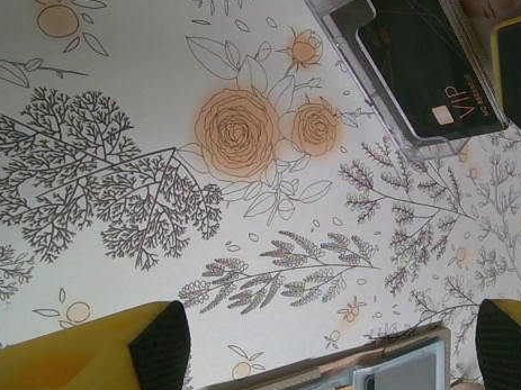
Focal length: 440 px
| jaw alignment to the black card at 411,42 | Right: 1.5 in and up: 1.3 in. |
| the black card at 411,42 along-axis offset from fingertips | 5.5 in. |
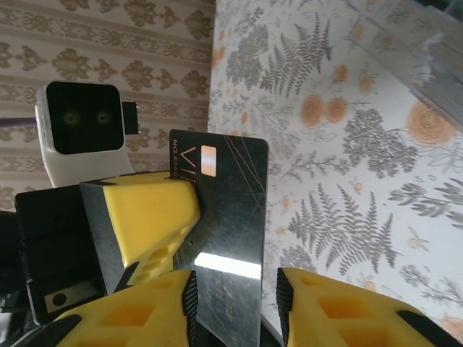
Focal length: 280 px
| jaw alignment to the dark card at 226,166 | Left: 0.1 in and up: 1.3 in. |
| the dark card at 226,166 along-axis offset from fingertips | 0.8 in. |
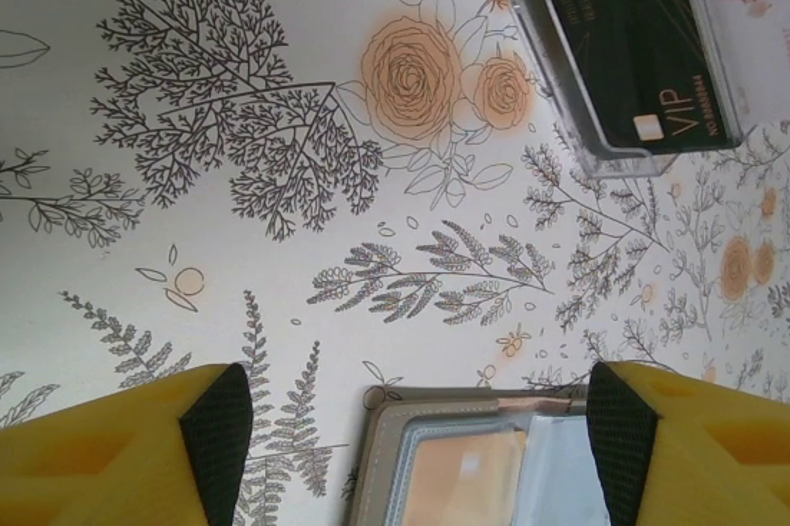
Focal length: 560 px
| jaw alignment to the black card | Right: 2.9 in and up: 1.6 in. |
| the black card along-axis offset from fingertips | 5.3 in. |
